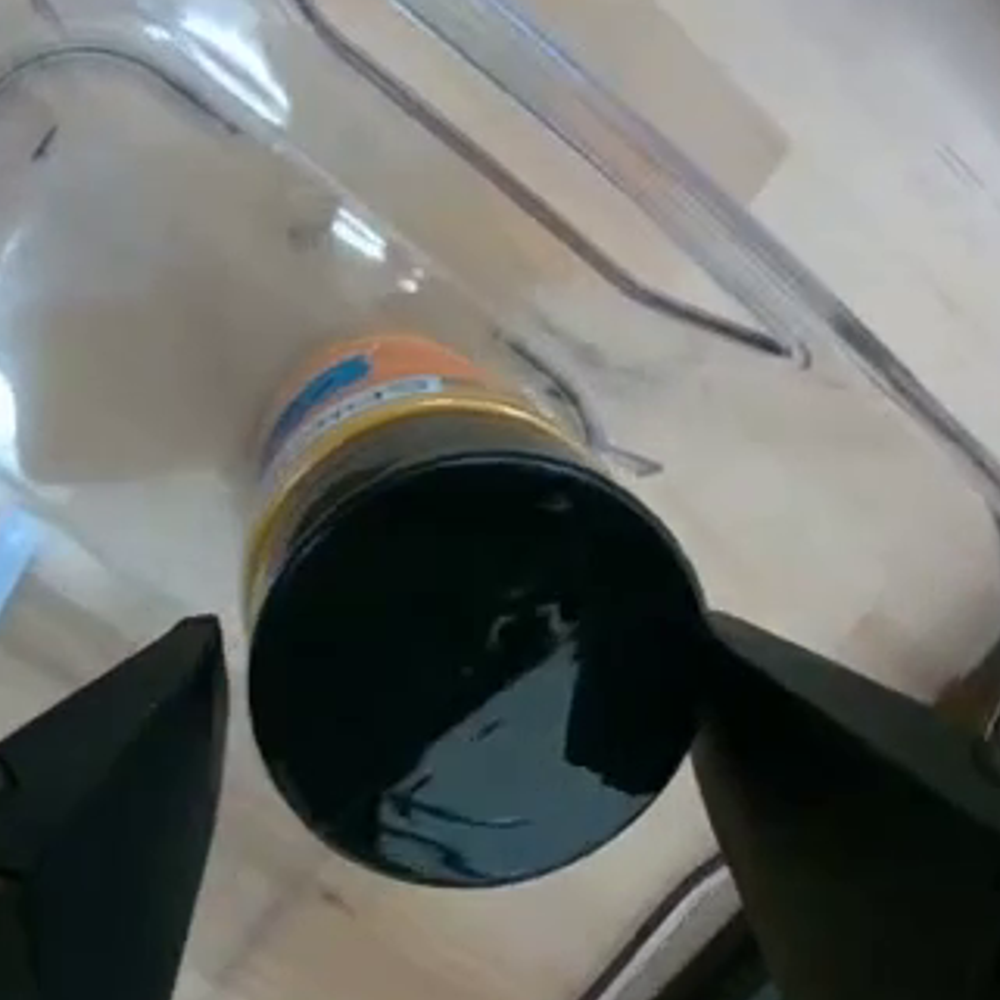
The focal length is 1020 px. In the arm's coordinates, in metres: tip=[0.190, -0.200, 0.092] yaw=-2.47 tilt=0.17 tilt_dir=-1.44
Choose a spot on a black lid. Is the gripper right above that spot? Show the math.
Black lid: at (475, 686)
Where the gripper would land: (478, 675)
Gap right in the image ≈ -0.002 m
Gap up in the image ≈ 0.003 m
Image right, in the arm's axes = (cos(yaw), sin(yaw)) = (cos(-2.47), sin(-2.47)) = (-0.783, -0.622)
Image up, in the arm's axes = (-sin(yaw), cos(yaw)) = (0.622, -0.783)
Move = gap right * image right + gap up * image up = -0.002 * (-0.783, -0.622) + 0.003 * (0.622, -0.783) = (0.003, -0.001) m
Target = tip + move = (0.190, -0.200) + (0.003, -0.001) = (0.193, -0.201) m
Length of the move = sqrt(0.003^2 + (-0.001)^2) = 0.003 m
Lined up (within 0.02 m)? 0.003 < 0.02, so yes
